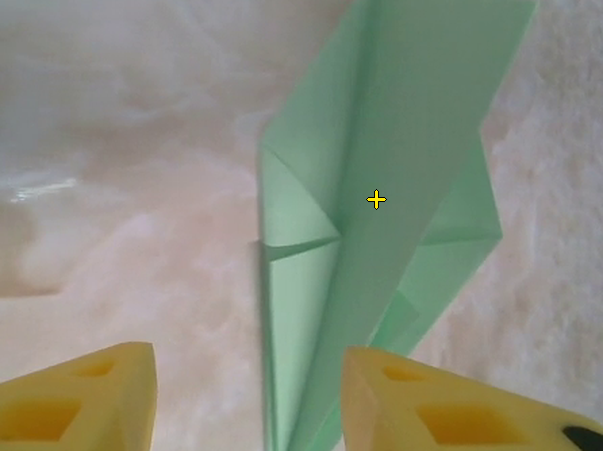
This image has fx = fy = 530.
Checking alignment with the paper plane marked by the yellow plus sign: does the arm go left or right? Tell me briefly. Right, that's it.
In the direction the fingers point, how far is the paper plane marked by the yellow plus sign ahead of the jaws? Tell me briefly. 110 millimeters from the fingertips.
